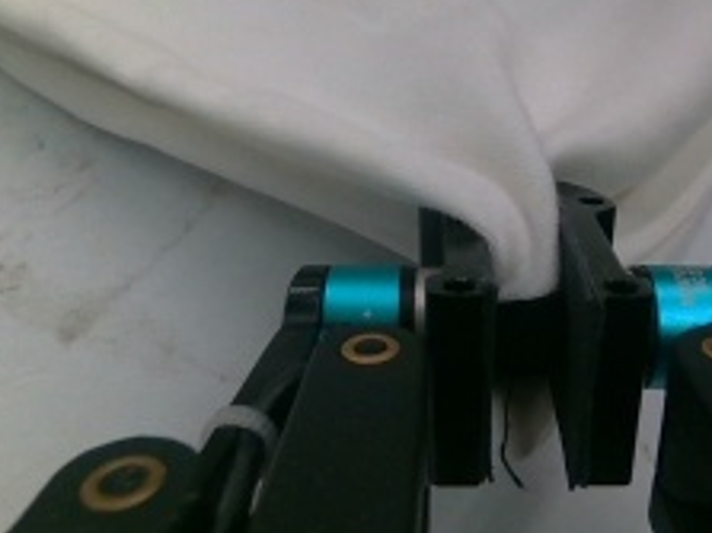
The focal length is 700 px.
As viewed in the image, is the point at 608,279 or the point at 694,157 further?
the point at 694,157

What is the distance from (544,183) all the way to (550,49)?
0.237ft

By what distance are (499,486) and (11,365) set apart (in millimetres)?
86

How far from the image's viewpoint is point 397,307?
0.280 feet

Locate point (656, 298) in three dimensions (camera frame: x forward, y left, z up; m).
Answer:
(0.080, -0.037, -0.004)

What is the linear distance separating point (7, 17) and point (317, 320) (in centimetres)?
8.9

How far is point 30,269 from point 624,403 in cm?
11.0

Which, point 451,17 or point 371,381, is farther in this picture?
point 451,17

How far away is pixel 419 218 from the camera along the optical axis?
0.100m

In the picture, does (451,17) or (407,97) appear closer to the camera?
(407,97)

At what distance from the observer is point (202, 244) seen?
0.140m

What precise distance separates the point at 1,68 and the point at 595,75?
0.133 meters

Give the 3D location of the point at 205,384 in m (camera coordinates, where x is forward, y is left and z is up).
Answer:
(0.126, 0.025, -0.020)

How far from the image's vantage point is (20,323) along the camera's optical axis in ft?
0.436

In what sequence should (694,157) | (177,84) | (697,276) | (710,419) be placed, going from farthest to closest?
(694,157), (177,84), (697,276), (710,419)

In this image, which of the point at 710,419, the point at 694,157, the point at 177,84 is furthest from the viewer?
the point at 694,157

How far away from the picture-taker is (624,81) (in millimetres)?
147

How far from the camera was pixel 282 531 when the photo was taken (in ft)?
0.173

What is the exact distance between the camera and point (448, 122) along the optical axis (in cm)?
11.5

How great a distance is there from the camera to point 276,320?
13.1 centimetres

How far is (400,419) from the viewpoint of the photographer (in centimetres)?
6.3

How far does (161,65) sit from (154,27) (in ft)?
0.128

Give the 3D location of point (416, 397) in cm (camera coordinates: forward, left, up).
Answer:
(6.6, -0.6, -1.2)
